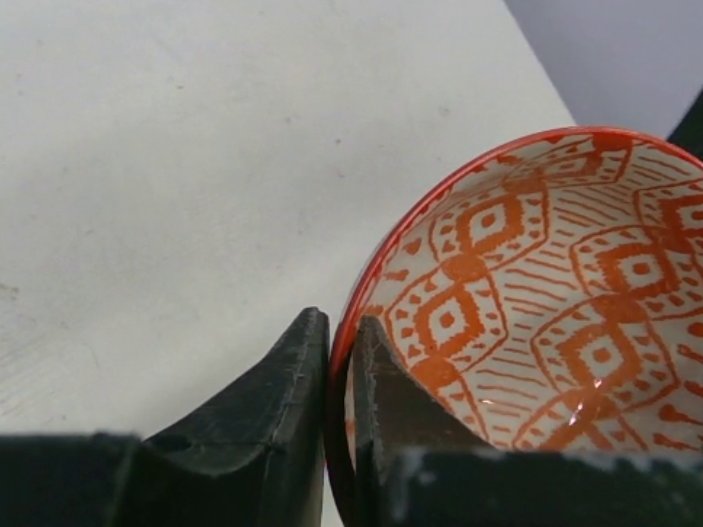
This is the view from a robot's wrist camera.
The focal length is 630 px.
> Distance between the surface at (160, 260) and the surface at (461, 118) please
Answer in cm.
33.0 centimeters
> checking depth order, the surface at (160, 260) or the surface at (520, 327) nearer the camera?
The surface at (520, 327)
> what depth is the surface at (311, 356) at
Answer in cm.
11.1 centimeters
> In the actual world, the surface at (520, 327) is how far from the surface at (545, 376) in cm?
1.7 centimeters
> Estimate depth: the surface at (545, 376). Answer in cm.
18.2 centimeters
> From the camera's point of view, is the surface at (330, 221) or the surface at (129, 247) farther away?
The surface at (330, 221)
